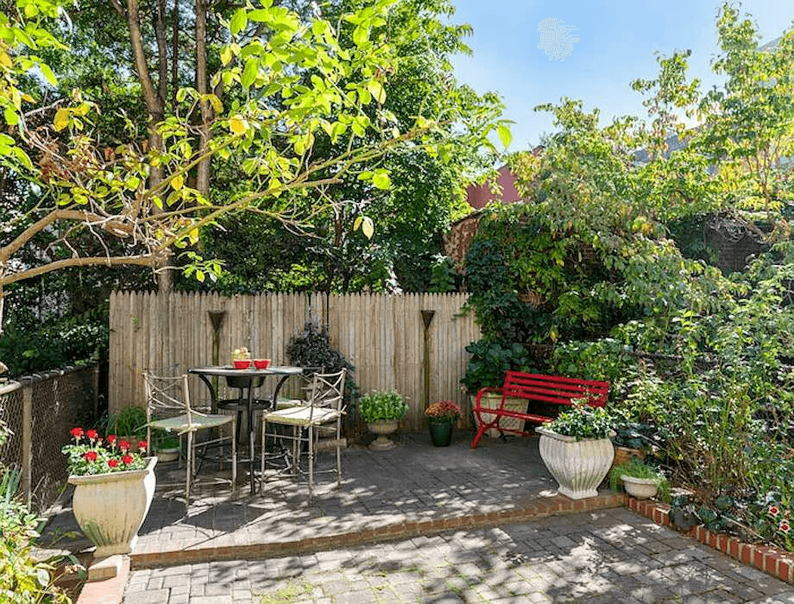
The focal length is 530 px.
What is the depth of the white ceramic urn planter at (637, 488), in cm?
435.5
